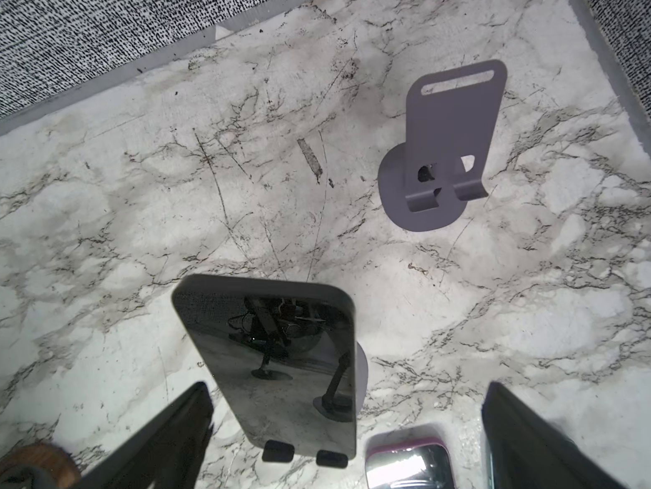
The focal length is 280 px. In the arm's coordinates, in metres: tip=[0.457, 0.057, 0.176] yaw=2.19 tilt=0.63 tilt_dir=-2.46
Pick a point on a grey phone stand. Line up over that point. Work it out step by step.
Grey phone stand: at (426, 183)
Spot straight below the gripper: (355, 379)
Error right in the image ≈ 0.049 m
Error up in the image ≈ 0.110 m
Image right, in the arm's axes = (cos(yaw), sin(yaw)) = (cos(2.19), sin(2.19)) = (-0.580, 0.814)
Image up, in the arm's axes = (-sin(yaw), cos(yaw)) = (-0.814, -0.580)
Move = error right × image right + error up × image up = 0.049 × (-0.580, 0.814) + 0.110 × (-0.814, -0.580) = (-0.118, -0.024) m
Goal = tip + move = (0.457, 0.057) + (-0.118, -0.024) = (0.339, 0.033) m
Distance to move = √((-0.118)² + (-0.024)²) = 0.120 m
Already lined up (within 0.02 m)? 0.120 ≥ 0.02, so no
